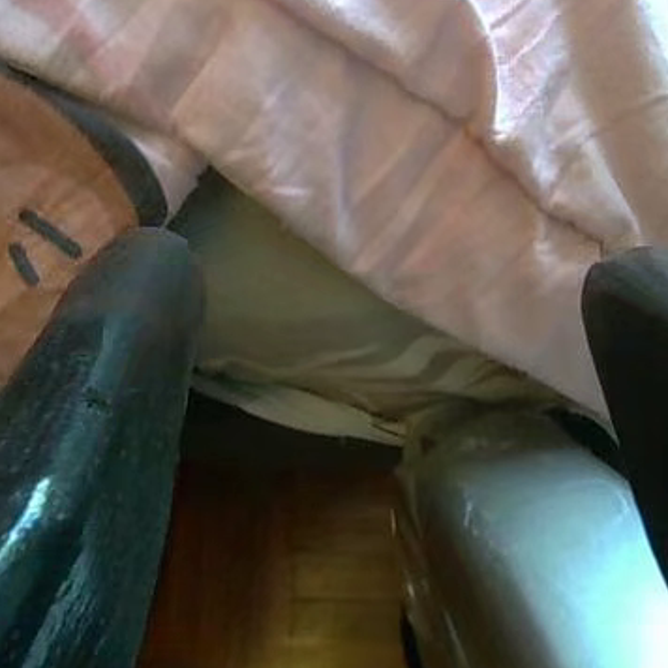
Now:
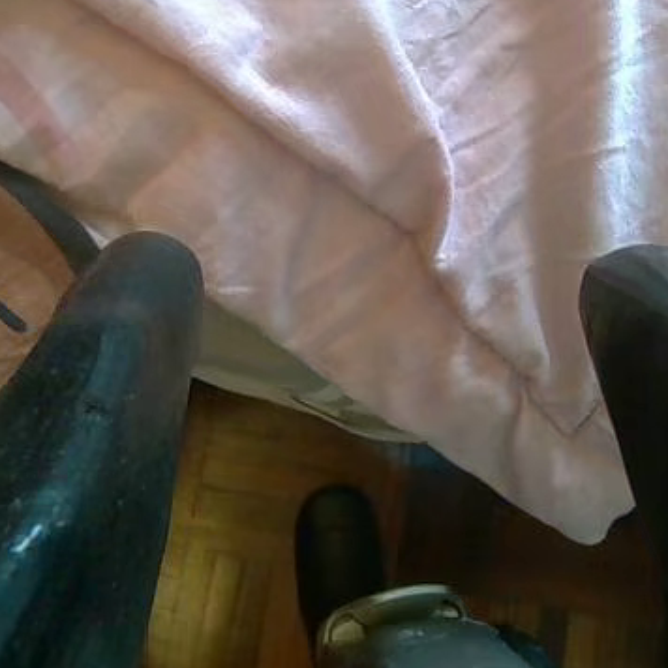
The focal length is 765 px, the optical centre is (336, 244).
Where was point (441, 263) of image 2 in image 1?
[500, 135]
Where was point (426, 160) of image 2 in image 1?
[462, 24]
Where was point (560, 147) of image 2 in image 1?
[591, 0]
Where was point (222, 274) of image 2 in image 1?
[276, 172]
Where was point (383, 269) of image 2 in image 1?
[440, 158]
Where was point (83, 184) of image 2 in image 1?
[124, 88]
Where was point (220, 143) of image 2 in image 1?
[253, 31]
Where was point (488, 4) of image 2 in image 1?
out of view
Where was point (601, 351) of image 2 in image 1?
on the gripper
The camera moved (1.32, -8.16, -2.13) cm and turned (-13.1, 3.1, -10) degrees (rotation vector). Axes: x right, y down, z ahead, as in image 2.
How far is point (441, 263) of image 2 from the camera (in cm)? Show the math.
Match in image 1: (500, 135)
Lens distortion: small
Without the rotation = (500, 135) rotated by (13.1, -3.1, 10) degrees = (498, -21)
Disparity in y = -21 - 263 = -284 px
Pixels from centre = -21 - 244 = -265 px
Depth = (focal length * move down - pixels from centre * move ahead) / disparity = (765 * (-8.16) - (-265) * (-2.13)) / (-284) = (-6242.4 - 564.45) / (-284) = -6806.85 / (-284) = 24.0 cm
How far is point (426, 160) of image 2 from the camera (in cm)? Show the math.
Match in image 1: (462, 24)
Lens distortion: small
Without the rotation = (462, 24) rotated by (13.1, -3.1, 10) degrees = (485, -153)
Disparity in y = -153 - 160 = -313 px
Pixels from centre = -153 - 244 = -397 px
Depth = (focal length * move down - pixels from centre * move ahead) / disparity = (765 * (-8.16) - (-397) * (-2.13)) / (-313) = (-6242.4 - 845.61) / (-313) = -7088.01 / (-313) = 22.6 cm
